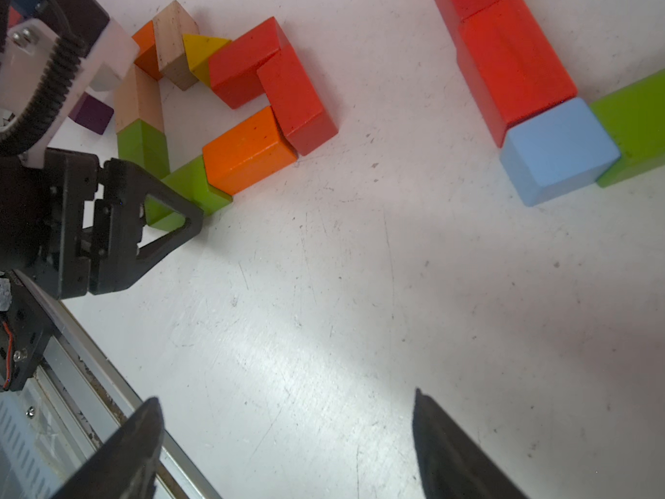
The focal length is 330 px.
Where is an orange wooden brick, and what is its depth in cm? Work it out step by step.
Location: (249, 153)
Edges: (206, 175), (282, 133)
Apparent size = sqrt((282 - 206)^2 + (175 - 133)^2) = 87 px
Real size ≈ 6.1 cm
Distance = focal length * real size / apparent size = 330 * 6.1 / 87 = 23.1 cm
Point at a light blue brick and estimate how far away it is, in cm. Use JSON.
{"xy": [559, 151], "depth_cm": 14.2}
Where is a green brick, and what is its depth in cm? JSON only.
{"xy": [142, 141], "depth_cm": 27.6}
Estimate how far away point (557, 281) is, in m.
0.158
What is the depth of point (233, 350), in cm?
22.6
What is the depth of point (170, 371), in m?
0.246
